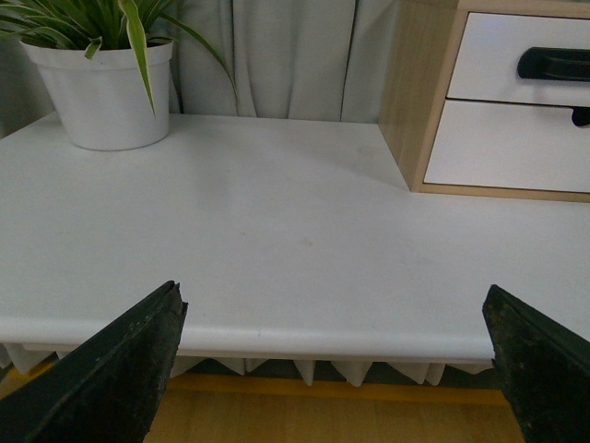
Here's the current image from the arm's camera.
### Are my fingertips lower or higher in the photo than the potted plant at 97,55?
Lower

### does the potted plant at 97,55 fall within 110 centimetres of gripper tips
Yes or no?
Yes

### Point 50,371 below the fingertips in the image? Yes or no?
Yes

